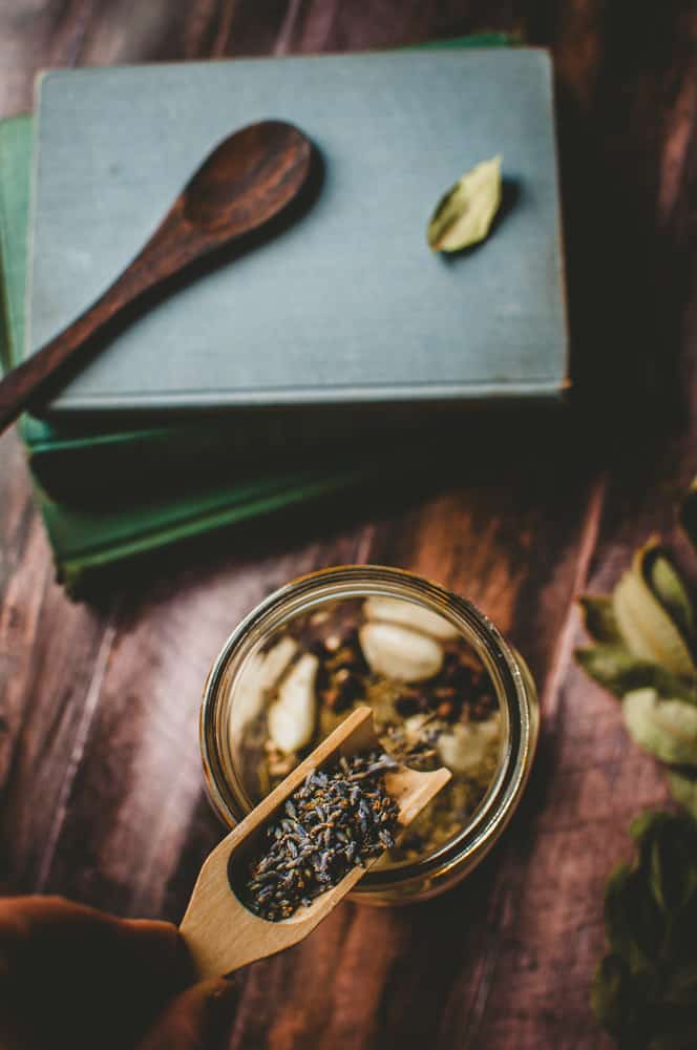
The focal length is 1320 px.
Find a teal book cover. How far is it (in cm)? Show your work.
Pixel: (321, 261)
Edges: (36, 236), (556, 232)
Size in pixels = √((556 − 36)² + (236 − 232)²) = 520 px
Actual size ≈ 17.9 cm
Distance from the camera = focal length × actual size / size in pixels = 1320 × 17.9 / 520 = 45.4 cm
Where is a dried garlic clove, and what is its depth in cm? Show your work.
Pixel: (295, 707)
Edges: (284, 752), (308, 653)
Size in pixels = √((308 − 284)² + (752 − 653)²) = 102 px
Actual size ≈ 3.2 cm
Distance from the camera = focal length × actual size / size in pixels = 1320 × 3.2 / 102 = 41.4 cm
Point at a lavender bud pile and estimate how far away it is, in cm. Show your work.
Pixel: (322, 835)
Edges: (253, 910), (392, 759)
Size in pixels = √((392 − 253)² + (910 − 759)²) = 205 px
Actual size ≈ 5.4 cm
Distance from the camera = focal length × actual size / size in pixels = 1320 × 5.4 / 205 = 34.8 cm
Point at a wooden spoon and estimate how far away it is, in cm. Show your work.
Pixel: (215, 895)
Edges: (194, 964), (379, 746)
Size in pixels = √((379 − 194)² + (964 − 746)²) = 286 px
Actual size ≈ 7.4 cm
Distance from the camera = focal length × actual size / size in pixels = 1320 × 7.4 / 286 = 34.2 cm
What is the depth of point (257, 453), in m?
0.472
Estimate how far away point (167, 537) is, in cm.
47.5
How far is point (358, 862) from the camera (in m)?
0.349
